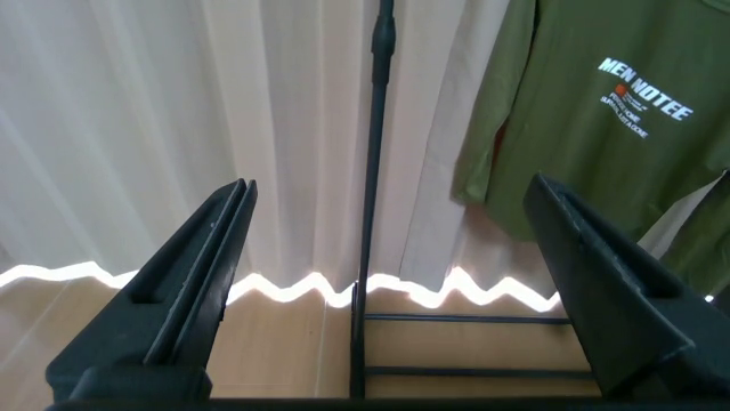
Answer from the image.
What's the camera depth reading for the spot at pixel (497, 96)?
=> 66.2 centimeters
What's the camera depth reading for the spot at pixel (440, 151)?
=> 80.3 centimeters
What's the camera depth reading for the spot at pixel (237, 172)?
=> 87.8 centimeters
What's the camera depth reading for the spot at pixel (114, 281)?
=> 113.4 centimeters
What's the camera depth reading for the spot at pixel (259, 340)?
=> 98.1 centimeters
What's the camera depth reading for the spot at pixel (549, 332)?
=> 102.0 centimeters
